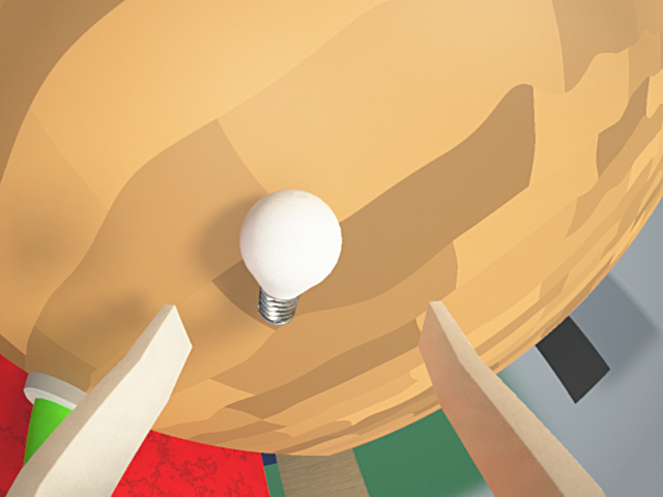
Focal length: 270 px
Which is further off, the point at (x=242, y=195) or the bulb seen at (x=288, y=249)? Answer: The point at (x=242, y=195)
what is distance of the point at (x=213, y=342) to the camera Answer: 146 millimetres
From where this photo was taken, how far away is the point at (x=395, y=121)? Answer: 96 millimetres
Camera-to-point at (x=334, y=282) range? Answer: 141 millimetres
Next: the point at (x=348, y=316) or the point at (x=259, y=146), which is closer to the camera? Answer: The point at (x=259, y=146)
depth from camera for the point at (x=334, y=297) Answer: 148 millimetres
